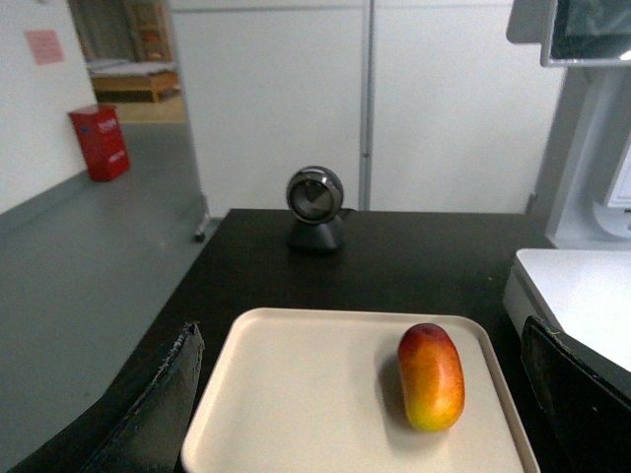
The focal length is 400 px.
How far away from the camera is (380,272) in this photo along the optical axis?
1.950 feet

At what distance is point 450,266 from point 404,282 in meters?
0.084

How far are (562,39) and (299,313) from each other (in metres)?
0.414

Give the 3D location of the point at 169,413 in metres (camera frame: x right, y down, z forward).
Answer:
(-0.027, 0.030, 0.069)

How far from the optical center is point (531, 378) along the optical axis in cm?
9.7

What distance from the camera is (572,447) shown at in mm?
78

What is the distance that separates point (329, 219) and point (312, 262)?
7.4 centimetres

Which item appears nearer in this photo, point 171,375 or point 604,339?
point 171,375

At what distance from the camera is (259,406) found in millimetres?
391

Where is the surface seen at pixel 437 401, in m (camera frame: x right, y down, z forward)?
(0.097, 0.137, 0.341)

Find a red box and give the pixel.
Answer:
(100, 143)

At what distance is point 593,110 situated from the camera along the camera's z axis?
470mm

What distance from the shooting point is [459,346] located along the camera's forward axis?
17.82 inches

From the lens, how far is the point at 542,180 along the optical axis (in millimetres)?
573

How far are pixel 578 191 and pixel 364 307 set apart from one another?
0.318 m

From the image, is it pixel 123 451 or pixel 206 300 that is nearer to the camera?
pixel 123 451

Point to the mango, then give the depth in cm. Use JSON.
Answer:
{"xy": [431, 376], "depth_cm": 35.3}

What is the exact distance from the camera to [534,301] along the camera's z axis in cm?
40.8

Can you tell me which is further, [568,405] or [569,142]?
[569,142]
